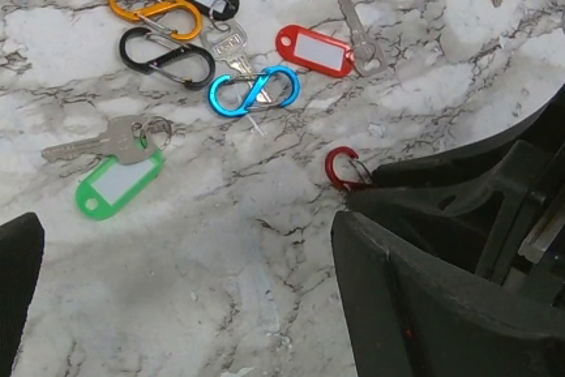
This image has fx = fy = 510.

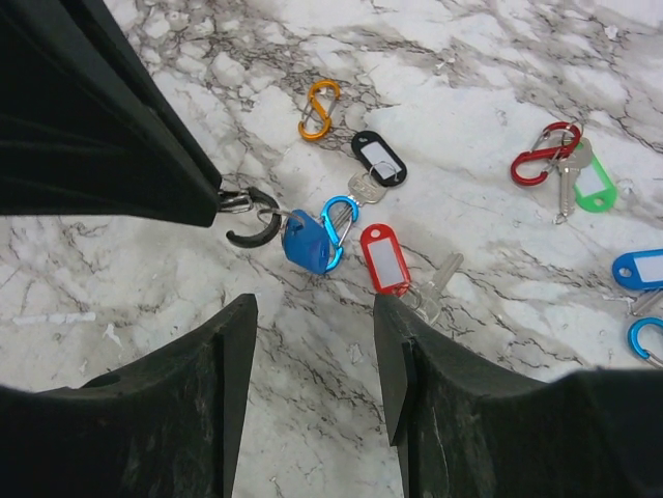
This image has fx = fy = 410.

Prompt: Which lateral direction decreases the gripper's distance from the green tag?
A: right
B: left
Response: A

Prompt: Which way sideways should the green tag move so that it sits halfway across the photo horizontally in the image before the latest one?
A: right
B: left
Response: A

